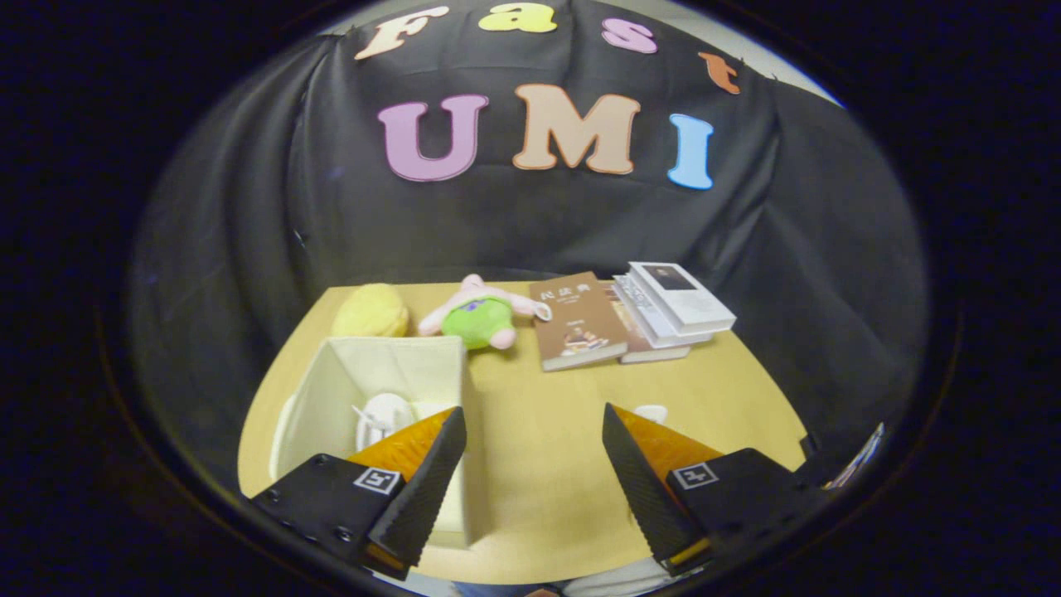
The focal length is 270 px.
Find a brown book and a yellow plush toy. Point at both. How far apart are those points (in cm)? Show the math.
Brown book: at (578, 322), depth ≈ 53.6 cm
Yellow plush toy: at (370, 312), depth ≈ 47.0 cm
Gap in the image plane ≈ 41.1 cm
Depth gap = 53.6 − 47.0 = 6.6 cm
Straight-line distance = √(gap in the image plane² + depth gap²) = √(41.1² + 6.6²) = 41.6 cm
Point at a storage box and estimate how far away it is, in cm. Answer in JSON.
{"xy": [431, 365], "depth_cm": 33.4}
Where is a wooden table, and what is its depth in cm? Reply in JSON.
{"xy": [539, 448], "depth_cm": 35.8}
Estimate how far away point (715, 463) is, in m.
0.064
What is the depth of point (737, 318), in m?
0.933
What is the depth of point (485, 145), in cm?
58.2
